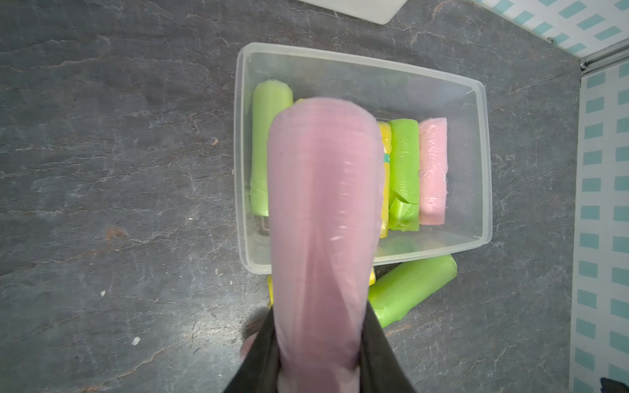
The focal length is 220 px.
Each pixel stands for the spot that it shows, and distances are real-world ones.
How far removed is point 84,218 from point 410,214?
0.369m

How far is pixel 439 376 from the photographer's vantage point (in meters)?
0.352

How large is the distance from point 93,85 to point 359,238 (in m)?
0.326

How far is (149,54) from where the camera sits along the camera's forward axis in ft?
0.823

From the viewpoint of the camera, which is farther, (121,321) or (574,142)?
(574,142)

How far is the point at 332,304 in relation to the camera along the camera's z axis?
0.066 metres

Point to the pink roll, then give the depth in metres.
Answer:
[323,220], 0.067 metres

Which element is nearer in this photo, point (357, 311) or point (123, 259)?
point (357, 311)

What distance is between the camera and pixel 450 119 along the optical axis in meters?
0.313

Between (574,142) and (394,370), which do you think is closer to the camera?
(394,370)

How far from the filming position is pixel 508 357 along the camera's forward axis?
1.308 ft

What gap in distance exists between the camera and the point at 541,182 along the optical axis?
1.447ft

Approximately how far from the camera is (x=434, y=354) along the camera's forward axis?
0.351 m

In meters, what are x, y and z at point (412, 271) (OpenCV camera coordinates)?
(0.133, 0.105, 0.308)

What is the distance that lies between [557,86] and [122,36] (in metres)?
0.767

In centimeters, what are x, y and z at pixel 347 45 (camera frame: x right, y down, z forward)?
(4.5, -20.1, 32.5)

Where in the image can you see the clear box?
[357, 84]

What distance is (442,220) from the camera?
1.014 ft

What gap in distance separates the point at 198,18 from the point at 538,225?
0.661m
